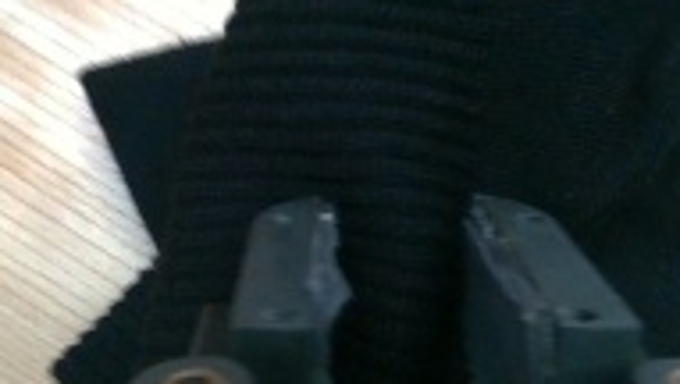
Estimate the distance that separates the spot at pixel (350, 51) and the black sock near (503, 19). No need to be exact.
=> 2 centimetres
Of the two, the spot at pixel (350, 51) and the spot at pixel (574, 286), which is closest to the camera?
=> The spot at pixel (574, 286)
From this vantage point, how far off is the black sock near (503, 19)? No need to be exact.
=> 11 centimetres
